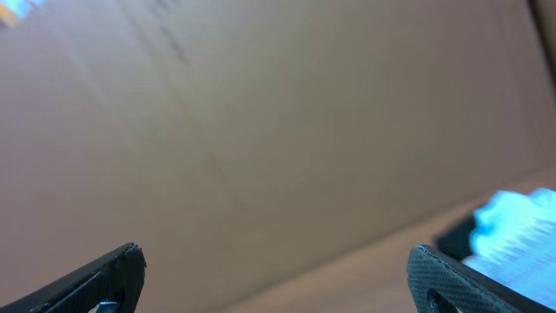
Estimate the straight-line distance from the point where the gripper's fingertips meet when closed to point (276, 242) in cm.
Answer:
57.9

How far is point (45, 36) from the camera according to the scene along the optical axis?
56.5cm

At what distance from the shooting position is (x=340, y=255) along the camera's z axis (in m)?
0.636

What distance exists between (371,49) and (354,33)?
4.7 centimetres

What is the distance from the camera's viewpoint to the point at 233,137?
59.9cm

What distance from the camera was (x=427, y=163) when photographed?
595 mm

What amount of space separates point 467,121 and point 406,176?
0.163m

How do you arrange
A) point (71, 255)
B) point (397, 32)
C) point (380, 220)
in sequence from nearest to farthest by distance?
point (397, 32) < point (380, 220) < point (71, 255)

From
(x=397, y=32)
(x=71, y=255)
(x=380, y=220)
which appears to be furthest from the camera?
(x=71, y=255)

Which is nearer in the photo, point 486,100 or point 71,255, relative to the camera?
point 486,100

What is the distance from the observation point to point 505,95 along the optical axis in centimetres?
55.5

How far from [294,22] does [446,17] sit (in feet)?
0.950

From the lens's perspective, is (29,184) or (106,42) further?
(29,184)

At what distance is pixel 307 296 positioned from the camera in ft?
1.877

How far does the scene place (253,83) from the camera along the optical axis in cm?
57.3

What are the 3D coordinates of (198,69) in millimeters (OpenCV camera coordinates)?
(-156, -173, 571)

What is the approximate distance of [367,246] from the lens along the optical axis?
61.8cm

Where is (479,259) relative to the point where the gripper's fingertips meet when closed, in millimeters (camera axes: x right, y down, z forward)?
(289, 113, 301)

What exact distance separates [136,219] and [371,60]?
61.7 centimetres

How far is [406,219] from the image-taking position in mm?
624

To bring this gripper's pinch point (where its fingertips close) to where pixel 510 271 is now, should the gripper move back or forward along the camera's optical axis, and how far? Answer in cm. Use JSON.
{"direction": "forward", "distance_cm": 25.9}

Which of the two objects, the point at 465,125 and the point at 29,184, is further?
the point at 29,184

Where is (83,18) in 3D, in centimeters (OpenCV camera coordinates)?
(-38.3, -27.3, 55.7)

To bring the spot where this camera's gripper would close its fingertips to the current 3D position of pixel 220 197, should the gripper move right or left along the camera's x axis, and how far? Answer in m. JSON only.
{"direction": "left", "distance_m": 0.123}

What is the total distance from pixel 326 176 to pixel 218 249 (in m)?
0.302

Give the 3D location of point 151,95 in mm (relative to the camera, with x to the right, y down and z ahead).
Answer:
(-258, -125, 584)

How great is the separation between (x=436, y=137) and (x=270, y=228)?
1.328ft
